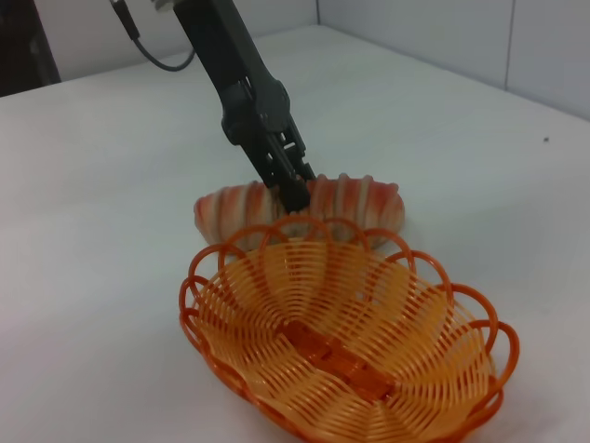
estimated depth of the wall at x=446, y=34 ... 0.66 m
distance camera to the basket at x=407, y=332 ... 0.29 m
camera proximity the bread at x=356, y=203 vs the surface at x=508, y=364 ... The surface at x=508, y=364
the bread at x=356, y=203 → the basket at x=407, y=332 length ... 0.10 m
the surface at x=550, y=399 depth (from camera) ... 0.27 m
range to the surface at x=470, y=167 ... 0.47 m
distance camera to the surface at x=151, y=274 ... 0.39 m
